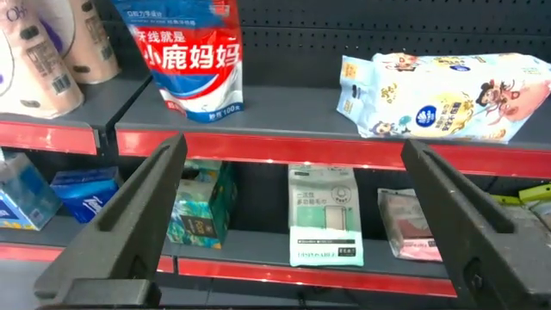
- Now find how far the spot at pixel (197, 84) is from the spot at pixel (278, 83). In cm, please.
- 17.9 cm.
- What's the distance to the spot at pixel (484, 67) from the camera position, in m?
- 0.350 m.
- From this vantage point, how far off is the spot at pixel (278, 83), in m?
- 0.540 m.
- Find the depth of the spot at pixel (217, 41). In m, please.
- 0.378 m.
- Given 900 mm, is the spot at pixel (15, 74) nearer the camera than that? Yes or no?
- Yes.
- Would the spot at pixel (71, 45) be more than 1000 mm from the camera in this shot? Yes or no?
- No.
